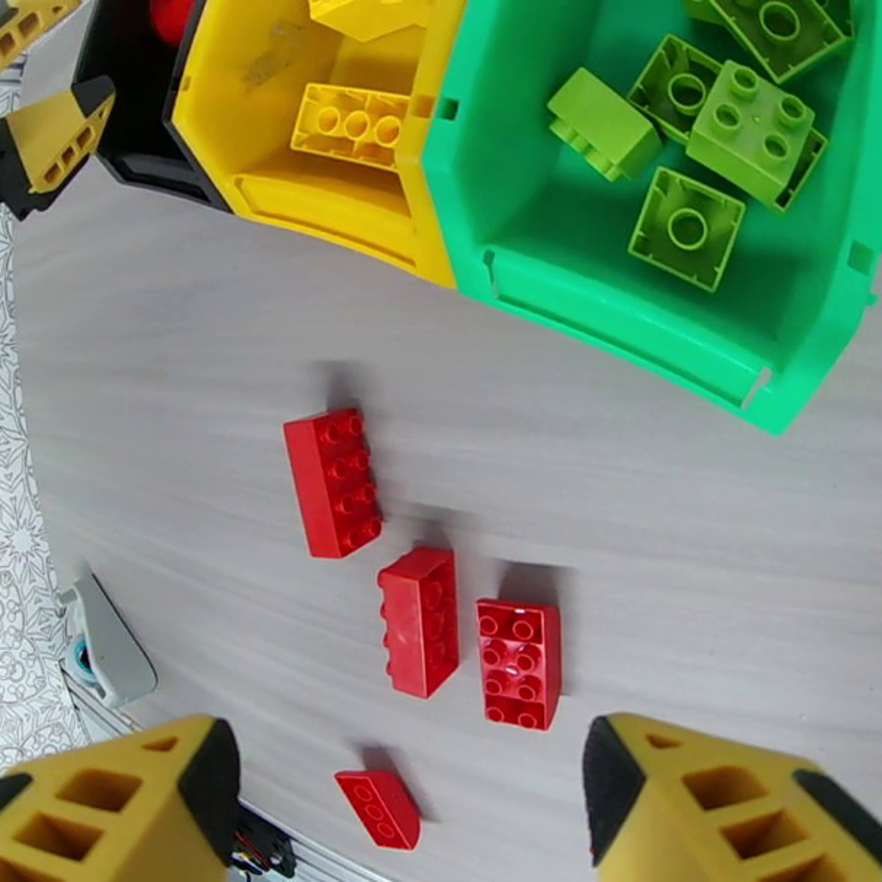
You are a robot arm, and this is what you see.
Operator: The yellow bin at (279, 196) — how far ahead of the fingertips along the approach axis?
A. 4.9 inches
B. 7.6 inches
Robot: B
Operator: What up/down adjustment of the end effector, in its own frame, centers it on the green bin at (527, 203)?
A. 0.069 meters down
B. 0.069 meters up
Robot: B
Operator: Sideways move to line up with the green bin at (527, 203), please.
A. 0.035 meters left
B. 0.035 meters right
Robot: B
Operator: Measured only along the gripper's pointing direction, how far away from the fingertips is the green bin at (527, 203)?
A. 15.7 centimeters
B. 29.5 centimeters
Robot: A
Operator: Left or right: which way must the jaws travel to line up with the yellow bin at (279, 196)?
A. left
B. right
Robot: A
